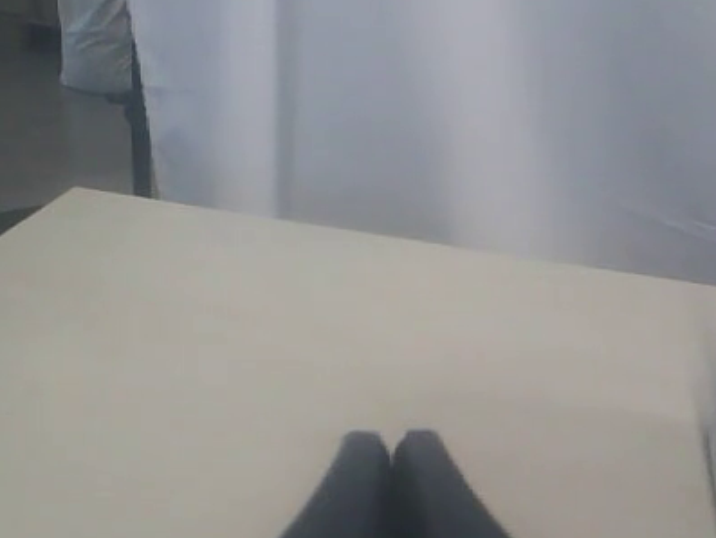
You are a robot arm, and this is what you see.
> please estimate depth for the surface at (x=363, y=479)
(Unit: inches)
4.0 inches
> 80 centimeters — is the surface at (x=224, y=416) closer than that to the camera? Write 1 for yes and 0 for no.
1
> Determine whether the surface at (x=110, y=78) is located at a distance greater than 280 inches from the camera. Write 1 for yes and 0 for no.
0
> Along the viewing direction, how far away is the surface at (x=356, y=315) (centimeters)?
60.5 centimeters
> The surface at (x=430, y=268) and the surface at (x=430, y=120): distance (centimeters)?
29.0 centimeters
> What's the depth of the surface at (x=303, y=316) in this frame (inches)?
23.5 inches
